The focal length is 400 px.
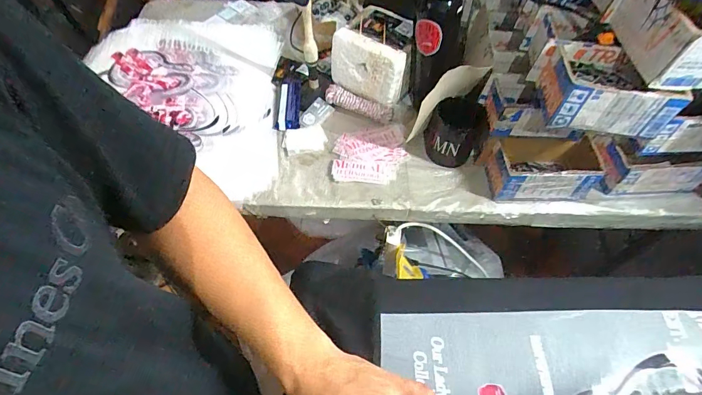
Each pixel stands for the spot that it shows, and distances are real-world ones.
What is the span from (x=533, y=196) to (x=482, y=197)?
0.265 ft

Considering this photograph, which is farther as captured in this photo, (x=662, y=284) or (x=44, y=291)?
(x=662, y=284)

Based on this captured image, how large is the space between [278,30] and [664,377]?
0.935m

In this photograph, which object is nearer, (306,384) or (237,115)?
(306,384)

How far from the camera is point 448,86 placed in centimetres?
64.0

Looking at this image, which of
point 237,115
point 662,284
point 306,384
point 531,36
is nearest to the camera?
point 306,384

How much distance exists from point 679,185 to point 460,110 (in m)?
0.388

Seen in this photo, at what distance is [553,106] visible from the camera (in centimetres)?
54.5

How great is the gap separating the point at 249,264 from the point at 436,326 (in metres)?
0.209

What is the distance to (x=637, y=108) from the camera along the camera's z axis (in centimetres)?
51.0

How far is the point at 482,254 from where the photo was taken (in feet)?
2.769

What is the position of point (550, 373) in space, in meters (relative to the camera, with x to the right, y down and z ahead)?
(0.200, 0.177, 0.402)

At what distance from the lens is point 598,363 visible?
407 millimetres

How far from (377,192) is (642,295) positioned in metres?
0.389

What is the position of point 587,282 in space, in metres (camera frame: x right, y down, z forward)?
(0.271, 0.097, 0.458)

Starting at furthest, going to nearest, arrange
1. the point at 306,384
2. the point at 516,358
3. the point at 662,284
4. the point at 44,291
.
the point at 662,284 > the point at 516,358 > the point at 306,384 > the point at 44,291

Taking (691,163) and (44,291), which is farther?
(691,163)

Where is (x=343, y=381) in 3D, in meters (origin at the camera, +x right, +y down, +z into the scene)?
(-0.006, 0.155, 0.337)

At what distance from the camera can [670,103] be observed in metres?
0.499

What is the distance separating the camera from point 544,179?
627 millimetres

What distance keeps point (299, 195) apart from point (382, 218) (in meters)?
0.147

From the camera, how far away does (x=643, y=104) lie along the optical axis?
0.505m

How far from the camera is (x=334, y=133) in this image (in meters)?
0.775
